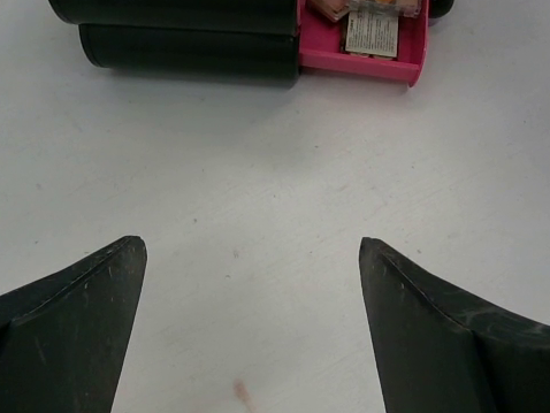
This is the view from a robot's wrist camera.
From this vantage point, how far off is the faint reddish stain at pixel 243,396?
Approx. 12.9 in.
From this vantage point, how far off is the drawer at pixel 361,62?
Approx. 14.5 in.
From this vantage point, how far off is the spot at pixel 374,116?
Approx. 15.5 in.
From this vantage point, how far off is the spot at pixel 254,298?
Approx. 13.8 in.
From this vantage point, how far off is the spot at pixel 335,266?
Approx. 13.9 in.
From this vantage point, how far off is the spot at pixel 62,385?
Approx. 3.6 in.
